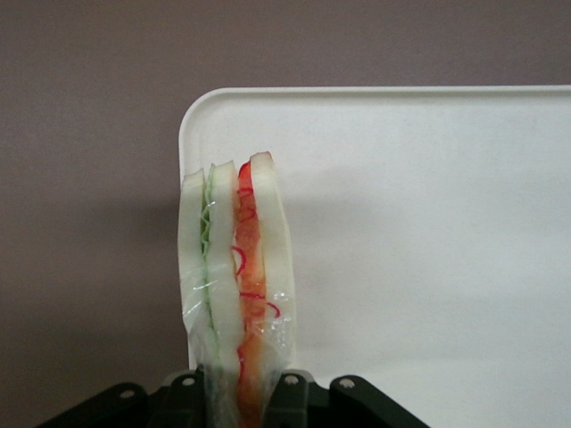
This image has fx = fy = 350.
| estimated depth of pixel x=323, y=378 | 10 inches |
| the sandwich located at x=237, y=277 to pixel x=417, y=40 straight line | 8 inches |
| the sandwich located at x=237, y=277 depth (from camera) | 6 inches |
